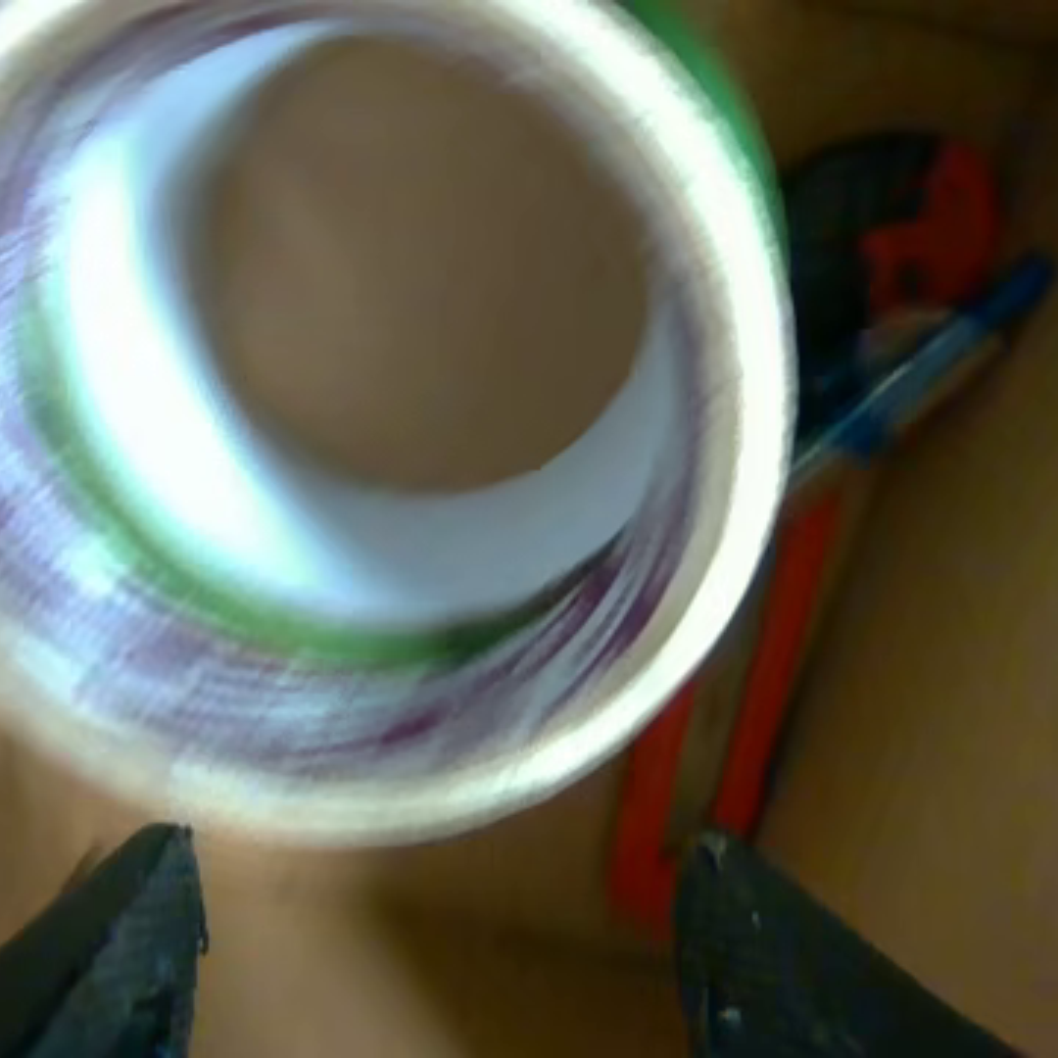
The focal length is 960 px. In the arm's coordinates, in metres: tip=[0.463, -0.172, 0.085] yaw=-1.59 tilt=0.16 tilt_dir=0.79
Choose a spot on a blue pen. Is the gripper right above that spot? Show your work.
Blue pen: pixel (918, 371)
Where the gripper would land: (499, 553)
Error right in the picture: about 0.063 m
Error up in the picture: about 0.038 m
Picture right, in the arm's axes = (cos(yaw), sin(yaw)) = (cos(-1.59), sin(-1.59)) = (-0.019, -1.000)
Picture up, in the arm's axes = (-sin(yaw), cos(yaw)) = (1.000, -0.019)
Move = error right * picture right + error up * picture up = 0.063 * (-0.019, -1.000) + 0.038 * (1.000, -0.019) = (0.037, -0.064) m
New position = tip + move = (0.463, -0.172) + (0.037, -0.064) = (0.500, -0.236) m
Length of the move = sqrt(0.037^2 + (-0.064)^2) = 0.074 m
Lined up (within 0.02 m)? 0.074 >= 0.02, so no
